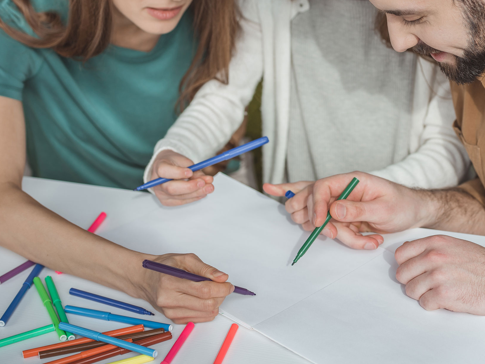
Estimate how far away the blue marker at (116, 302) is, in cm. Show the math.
Opposite edges: (69, 290), (154, 314)
True size parallel to the image plane ≈ 14.3 cm
Size in pixels = √((154 - 69)² + (314 - 290)²) = 88 px
Focal length ≈ 570 px
Distance = focal length · true size / size in pixels = 570 · 14.3 / 88 = 92.6 cm
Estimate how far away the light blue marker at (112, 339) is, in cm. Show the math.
Opposite edges: (59, 324), (157, 354)
True size parallel to the image plane ≈ 14.7 cm
Size in pixels = √((157 - 59)² + (354 - 324)²) = 102 px
Distance = focal length · true size / size in pixels = 570 · 14.7 / 102 = 82.1 cm
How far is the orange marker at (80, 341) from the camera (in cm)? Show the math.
Opposite edges: (22, 355), (144, 327)
True size parallel to the image plane ≈ 18.1 cm
Size in pixels = √((144 - 22)² + (355 - 327)²) = 125 px
Distance = focal length · true size / size in pixels = 570 · 18.1 / 125 = 82.5 cm
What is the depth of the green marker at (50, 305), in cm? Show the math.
Opposite edges: (35, 276), (65, 340)
True size parallel to the image plane ≈ 11.2 cm
Size in pixels = √((65 - 35)² + (340 - 276)²) = 71 px
Distance = focal length · true size / size in pixels = 570 · 11.2 / 71 = 89.9 cm
